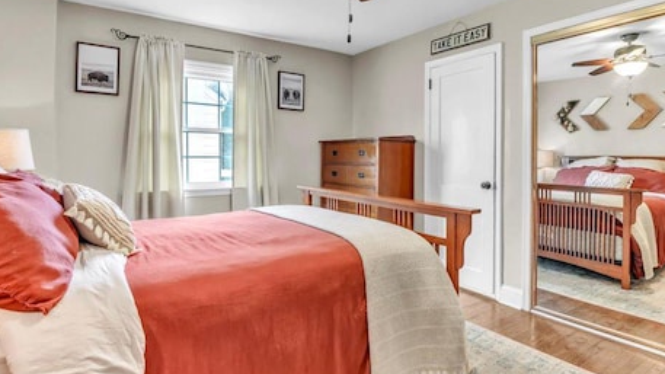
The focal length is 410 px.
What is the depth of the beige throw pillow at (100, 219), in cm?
158.8
